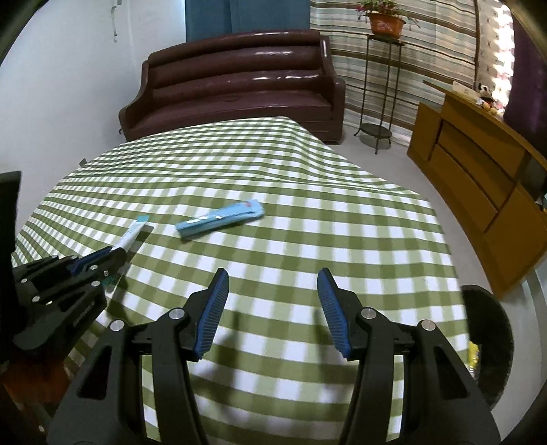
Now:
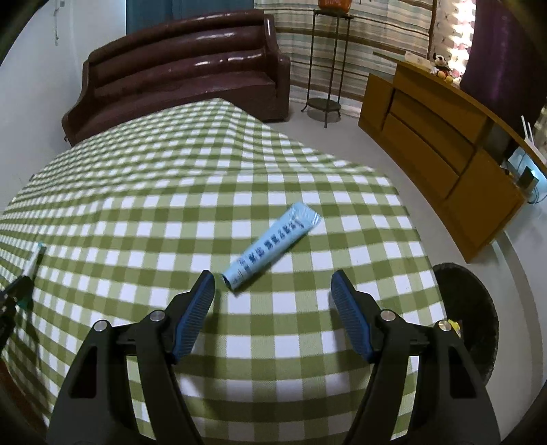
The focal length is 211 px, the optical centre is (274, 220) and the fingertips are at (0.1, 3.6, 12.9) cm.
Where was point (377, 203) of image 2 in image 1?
[418, 220]
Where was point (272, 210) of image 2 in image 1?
[338, 215]
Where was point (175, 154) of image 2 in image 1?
[248, 160]
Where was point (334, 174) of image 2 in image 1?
[385, 193]
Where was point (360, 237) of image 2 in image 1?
[402, 244]
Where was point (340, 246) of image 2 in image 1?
[386, 248]
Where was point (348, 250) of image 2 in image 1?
[392, 252]
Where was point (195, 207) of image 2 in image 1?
[273, 204]
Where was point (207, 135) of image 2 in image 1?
[277, 148]
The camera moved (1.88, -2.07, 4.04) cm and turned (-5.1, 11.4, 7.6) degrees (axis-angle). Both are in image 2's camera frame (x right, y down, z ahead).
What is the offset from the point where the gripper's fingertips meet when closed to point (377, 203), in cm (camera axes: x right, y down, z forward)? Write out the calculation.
Match in image 1: (418, 220)
Lens distortion: too large to triangulate
Estimated depth ≈ 17.2 cm
Right of the camera ≈ 9.2 cm
Down from the camera ≈ -1.5 cm
Offset = (right, down, depth) − fingertips = (9.2, -1.5, 17.2) − (0.1, 3.6, 12.9) = (9.1, -5.1, 4.3) cm
Would closing now pinch that exact spot? no
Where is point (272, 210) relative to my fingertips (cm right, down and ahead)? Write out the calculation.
Match in image 1: (338, 215)
Lens distortion: small
Corrected for the turn = (338, 215) rotated by (5.1, -11.4, -7.6) degrees = (292, 191)
Parallax in x = 292 − 272 = 20 px
Pixels from centre = 292 − 274 = 18 px
Depth = (focal length × move right − pixels from centre × move ahead) ÷ parallax = (211 × 1.88 − 18 × 4.04) ÷ 20 = (396.68 − 72.72) ÷ 20 = 323.96 ÷ 20 = 16.2 cm
Right of the camera = (x − centre x) × depth ÷ focal length = (272 − 274) × 16.2 ÷ 211 = -0.2 cm
Down from the camera = (y − centre y) × depth ÷ focal length = (210 − 220) × 16.2 ÷ 211 = -0.8 cm
Offset = (right, down, depth) − fingertips = (-0.2, -0.8, 16.2) − (0.1, 3.6, 12.9) = (-0.3, -4.4, 3.3) cm
Would closing now pinch that exact spot? no
